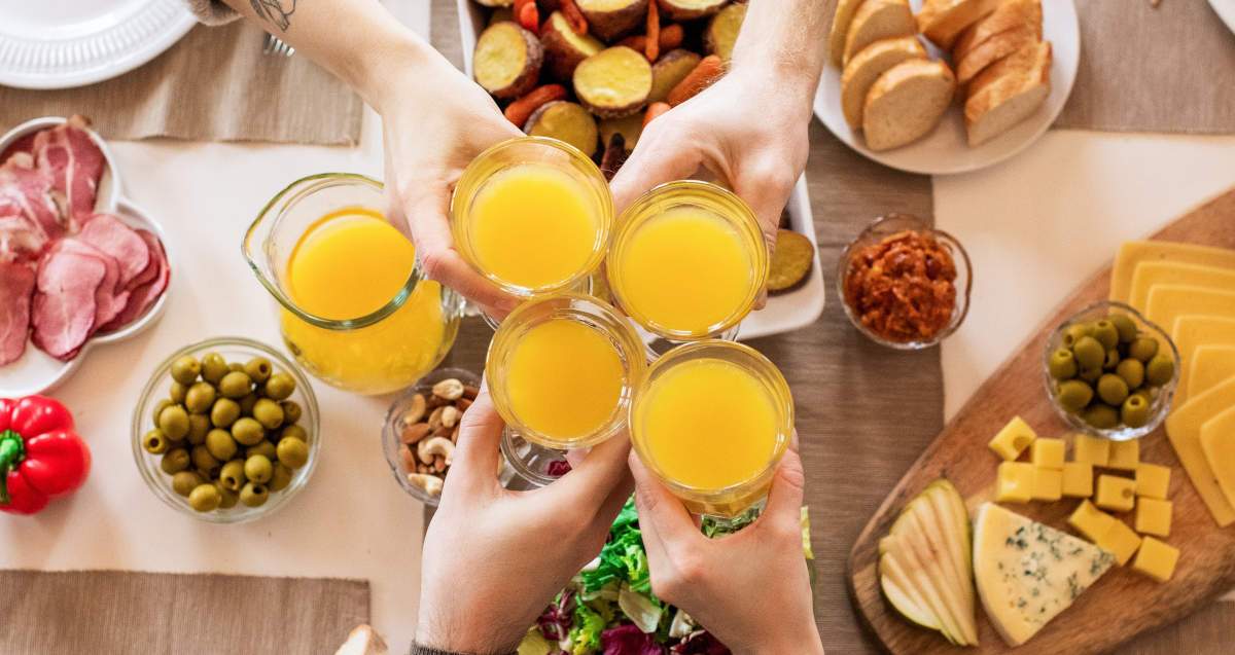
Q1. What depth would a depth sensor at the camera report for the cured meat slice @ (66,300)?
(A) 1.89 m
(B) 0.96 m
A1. (B)

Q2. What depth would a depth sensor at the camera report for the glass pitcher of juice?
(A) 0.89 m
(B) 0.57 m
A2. (A)

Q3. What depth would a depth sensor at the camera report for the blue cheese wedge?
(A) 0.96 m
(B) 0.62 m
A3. (A)

